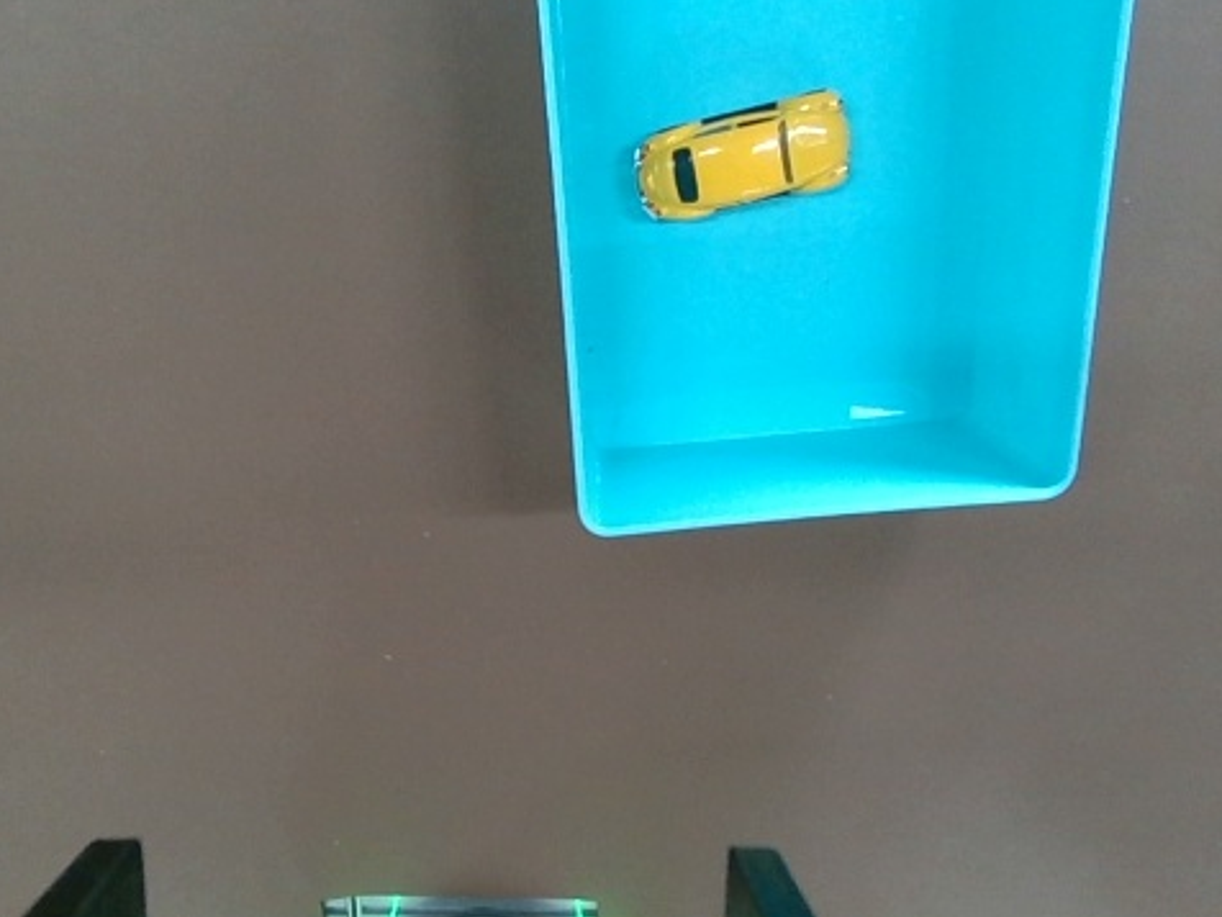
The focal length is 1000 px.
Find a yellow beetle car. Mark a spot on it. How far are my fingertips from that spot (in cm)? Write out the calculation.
Where the fingertips would meet: pixel (443, 869), depth ≈ 16.4 cm
Yellow beetle car: pixel (768, 150), depth ≈ 48.5 cm
Ahead = object depth − fingertip depth = 48.5 − 16.4 = 32.1 cm
Right of the fingertips ≈ 13.8 cm
Down from the fingertips ≈ -23.5 cm
Straight-line distance = √(ahead² + right² + down²) = √(32.1² + 13.8² + (-23.5)²) = 42.1 cm
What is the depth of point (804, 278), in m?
0.543
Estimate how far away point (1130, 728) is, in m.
0.646
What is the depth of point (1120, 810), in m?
0.671
